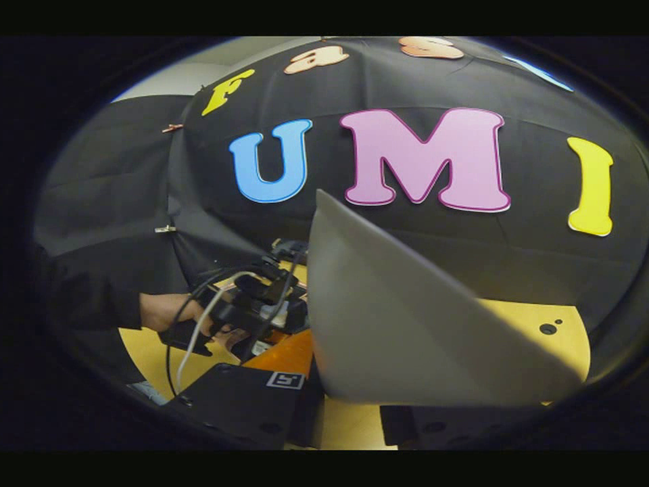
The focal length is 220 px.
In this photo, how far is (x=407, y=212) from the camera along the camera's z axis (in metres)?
0.45

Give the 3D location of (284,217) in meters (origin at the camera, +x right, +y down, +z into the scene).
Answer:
(-0.125, -0.091, 0.654)

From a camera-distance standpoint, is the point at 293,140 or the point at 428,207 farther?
the point at 293,140

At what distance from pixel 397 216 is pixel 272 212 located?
38.4 cm

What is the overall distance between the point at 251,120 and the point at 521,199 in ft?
2.53

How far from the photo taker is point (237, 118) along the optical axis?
55.8cm

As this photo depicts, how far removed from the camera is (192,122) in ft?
1.87

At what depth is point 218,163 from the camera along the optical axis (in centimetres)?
64.9

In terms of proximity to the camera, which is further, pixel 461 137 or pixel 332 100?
pixel 332 100

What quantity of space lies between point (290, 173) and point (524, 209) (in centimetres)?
58.3

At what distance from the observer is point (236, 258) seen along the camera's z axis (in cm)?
84.2

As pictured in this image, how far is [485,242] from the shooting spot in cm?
37.1

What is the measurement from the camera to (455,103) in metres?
0.29

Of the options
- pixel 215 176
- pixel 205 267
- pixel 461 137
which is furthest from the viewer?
pixel 205 267

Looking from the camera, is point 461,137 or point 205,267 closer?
point 461,137

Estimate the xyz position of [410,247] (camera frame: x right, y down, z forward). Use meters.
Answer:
(0.203, 0.009, 0.485)

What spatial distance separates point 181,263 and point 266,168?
2.311 feet

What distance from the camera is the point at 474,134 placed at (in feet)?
0.98

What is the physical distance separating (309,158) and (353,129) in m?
0.15

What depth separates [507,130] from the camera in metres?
0.25

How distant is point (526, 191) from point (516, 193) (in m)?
0.03

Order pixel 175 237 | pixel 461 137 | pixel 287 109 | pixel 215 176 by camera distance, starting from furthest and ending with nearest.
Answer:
pixel 175 237, pixel 215 176, pixel 287 109, pixel 461 137

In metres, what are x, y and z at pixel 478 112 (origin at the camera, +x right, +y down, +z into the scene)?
(0.297, -0.309, 0.274)
